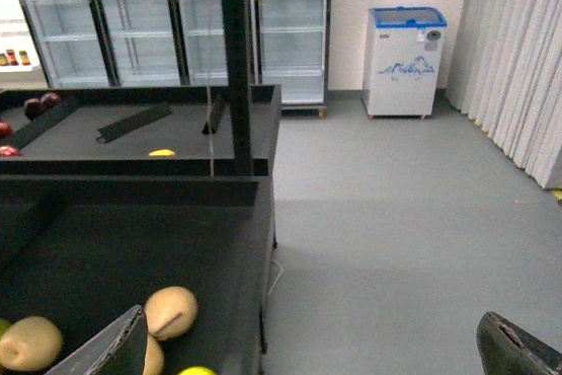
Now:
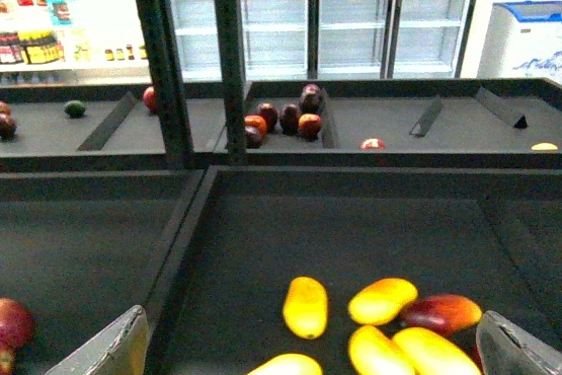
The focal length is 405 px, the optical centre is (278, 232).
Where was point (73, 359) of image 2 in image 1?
on the gripper
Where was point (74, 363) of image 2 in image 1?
on the gripper
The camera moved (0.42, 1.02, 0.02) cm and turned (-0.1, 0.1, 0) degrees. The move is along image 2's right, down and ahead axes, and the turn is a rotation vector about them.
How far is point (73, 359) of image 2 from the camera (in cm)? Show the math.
In image 1: it moves with the camera, so can't triangulate
Estimated depth ≈ 7.7 cm
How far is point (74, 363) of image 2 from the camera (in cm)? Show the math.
In image 1: it moves with the camera, so can't triangulate
Estimated depth ≈ 7.6 cm
